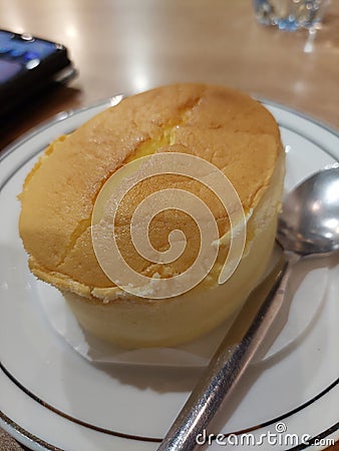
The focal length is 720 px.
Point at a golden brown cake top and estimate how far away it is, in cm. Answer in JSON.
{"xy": [127, 141], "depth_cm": 25.6}
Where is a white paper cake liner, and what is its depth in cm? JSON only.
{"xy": [203, 346], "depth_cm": 24.3}
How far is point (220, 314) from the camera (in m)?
0.246
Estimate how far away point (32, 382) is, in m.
0.234
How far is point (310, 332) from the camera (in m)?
0.242
